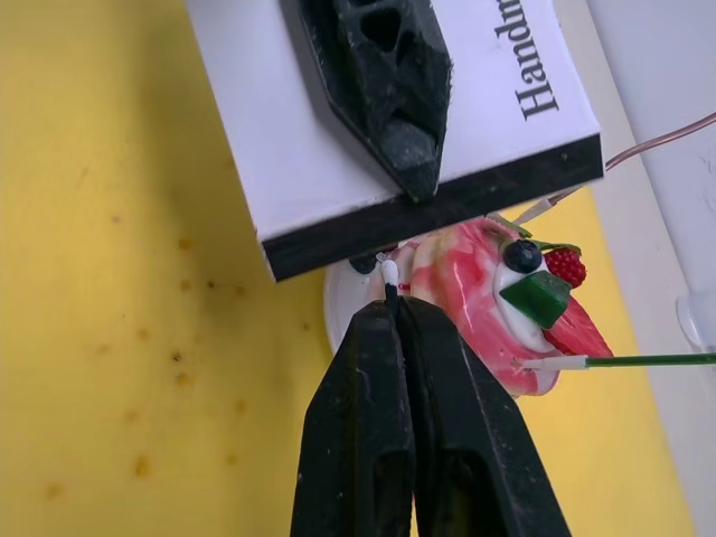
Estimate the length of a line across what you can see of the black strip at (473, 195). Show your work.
Actual size ≈ 8.7 cm
Edge pixels: (270, 261), (601, 154)
Size in pixels = √((601 − 270)² + (261 − 154)²) = 348 px
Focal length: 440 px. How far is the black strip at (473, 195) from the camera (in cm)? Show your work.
Depth = focal length × actual size / size in pixels = 440 × 8.7 / 348 = 11.0 cm
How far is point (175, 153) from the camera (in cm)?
18.2
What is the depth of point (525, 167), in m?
0.108
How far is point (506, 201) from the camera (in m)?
0.109
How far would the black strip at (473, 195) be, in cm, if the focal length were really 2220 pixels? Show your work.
Depth = focal length × actual size / size in pixels = 2220 × 8.7 / 348 = 55.5 cm
